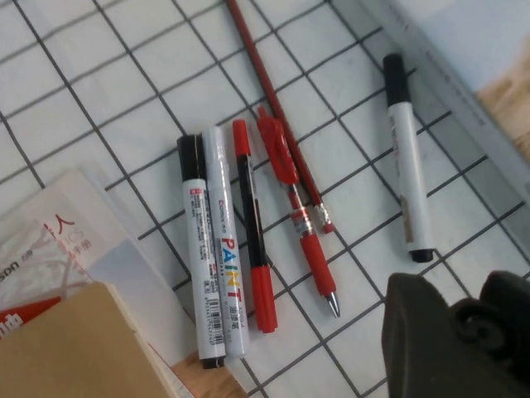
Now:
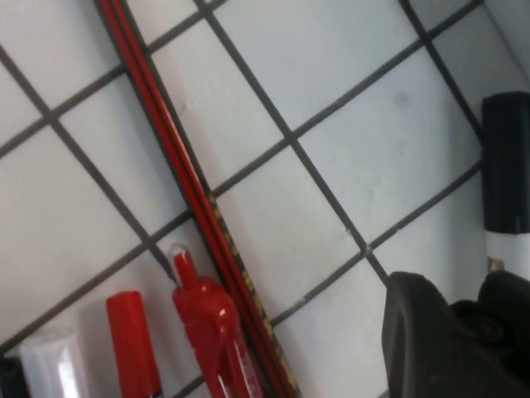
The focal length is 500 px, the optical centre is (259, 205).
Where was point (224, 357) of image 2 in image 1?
[276, 141]
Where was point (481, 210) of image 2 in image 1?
[389, 104]
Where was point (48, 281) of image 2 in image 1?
[211, 118]
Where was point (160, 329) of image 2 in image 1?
[251, 140]
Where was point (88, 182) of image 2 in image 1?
[228, 84]
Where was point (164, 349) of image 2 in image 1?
[252, 148]
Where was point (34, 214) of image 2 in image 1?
[208, 94]
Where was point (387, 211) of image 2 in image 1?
[347, 103]
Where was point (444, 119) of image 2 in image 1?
[371, 69]
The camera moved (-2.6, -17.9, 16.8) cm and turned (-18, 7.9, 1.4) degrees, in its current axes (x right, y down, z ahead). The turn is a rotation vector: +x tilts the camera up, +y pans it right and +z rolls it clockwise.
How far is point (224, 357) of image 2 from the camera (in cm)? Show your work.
Match in image 1: (276, 141)
Lens distortion: small
With the camera's turn undone = (276, 141) rotated by (18, -7.9, -1.4) degrees = (201, -32)
Parallax in y = -32 − 357 = -389 px
Pixels from centre = -32 − 205 = -237 px
Depth = (focal length × move down − pixels from centre × move ahead) ÷ parallax = (500 × (-17.9) − (-237) × 16.8) ÷ (-389) = (-8950 − (-3981.6)) ÷ (-389) = -4968.4 ÷ (-389) = 12.8 cm
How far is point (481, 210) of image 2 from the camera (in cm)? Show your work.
Match in image 1: (389, 104)
Lens distortion: small
With the camera's turn undone = (389, 104) rotated by (18, -7.9, -1.4) degrees = (324, -74)
Parallax in y = -74 − 210 = -284 px
Pixels from centre = -74 − 205 = -279 px
Depth = (focal length × move down − pixels from centre × move ahead) ÷ parallax = (500 × (-17.9) − (-279) × 16.8) ÷ (-284) = (-8950 − (-4687.2)) ÷ (-284) = -4262.8 ÷ (-284) = 15.0 cm
